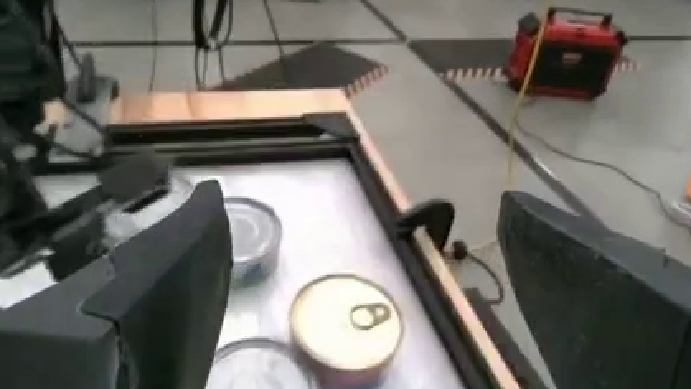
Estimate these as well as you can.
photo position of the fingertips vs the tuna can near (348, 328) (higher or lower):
Higher.
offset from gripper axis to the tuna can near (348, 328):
Right: 1.0 centimeters; down: 22.9 centimeters.
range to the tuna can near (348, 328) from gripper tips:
31.6 centimeters.
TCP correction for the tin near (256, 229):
Left: 7.0 centimeters; down: 21.0 centimeters.
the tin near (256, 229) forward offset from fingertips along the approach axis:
32.3 centimeters.
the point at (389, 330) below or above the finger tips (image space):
Below.
